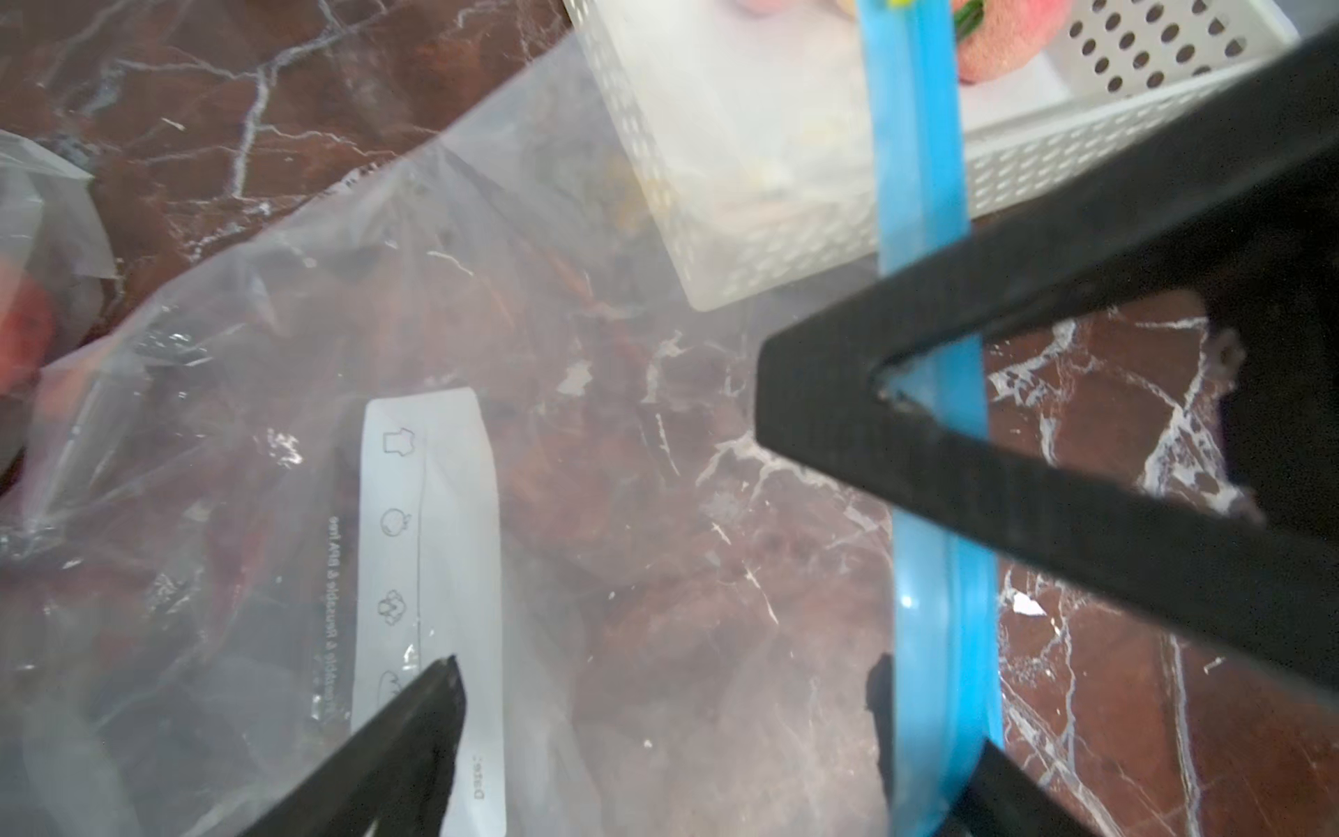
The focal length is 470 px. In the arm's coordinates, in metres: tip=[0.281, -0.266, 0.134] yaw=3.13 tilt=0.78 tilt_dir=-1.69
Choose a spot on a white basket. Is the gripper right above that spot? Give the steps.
White basket: pixel (1137, 59)
Going straight down, the gripper lands at: (637, 623)
Gap right in the picture: about 0.304 m
Gap up in the picture: about 0.306 m
Picture right, in the arm's axes = (cos(yaw), sin(yaw)) = (cos(3.13), sin(3.13)) = (-1.000, 0.012)
Picture up, in the arm's axes = (-sin(yaw), cos(yaw)) = (-0.012, -1.000)
Move = gap right * picture right + gap up * picture up = 0.304 * (-1.000, 0.012) + 0.306 * (-0.012, -1.000) = (-0.308, -0.302) m
Target = tip + move = (0.281, -0.266) + (-0.308, -0.302) = (-0.027, -0.568) m
Length of the move = sqrt((-0.308)^2 + (-0.302)^2) = 0.431 m
Lined up (within 0.02 m)? 0.431 >= 0.02, so no
